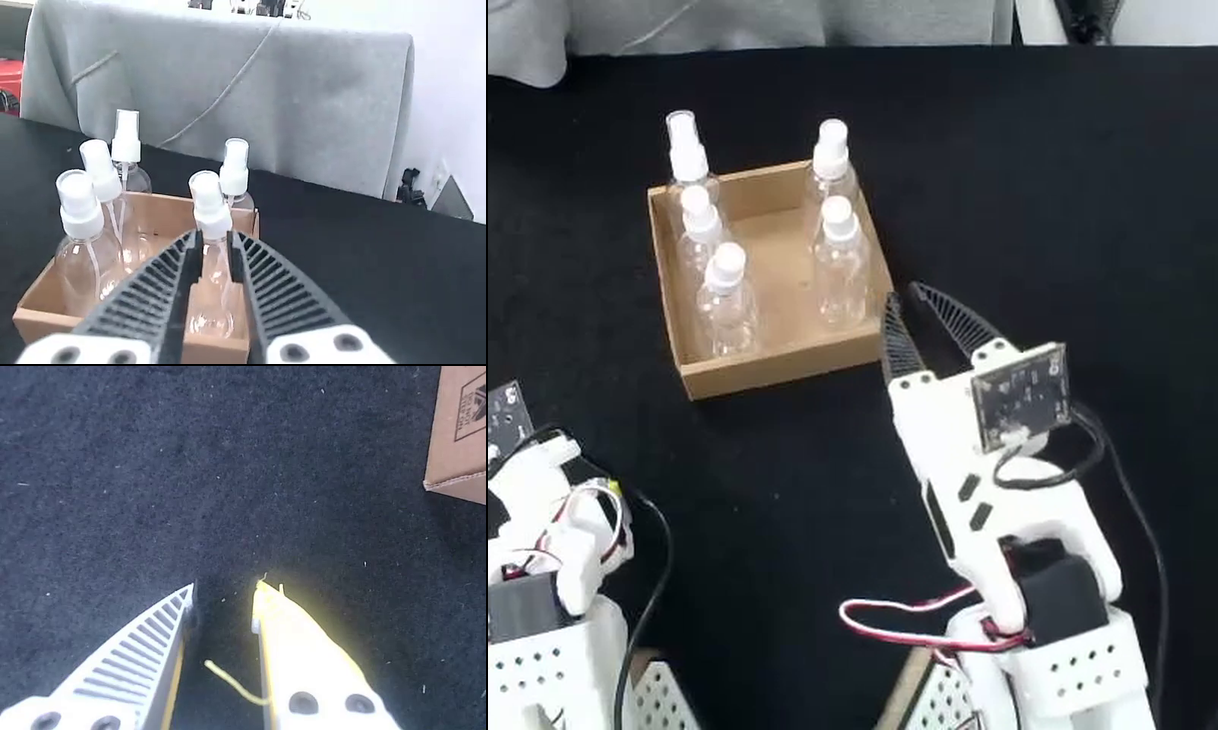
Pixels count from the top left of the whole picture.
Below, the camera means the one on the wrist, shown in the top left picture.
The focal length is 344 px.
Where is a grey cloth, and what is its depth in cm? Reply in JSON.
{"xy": [304, 113], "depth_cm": 48.0}
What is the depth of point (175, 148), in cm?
52.5
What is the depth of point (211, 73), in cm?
44.7
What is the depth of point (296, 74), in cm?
45.3
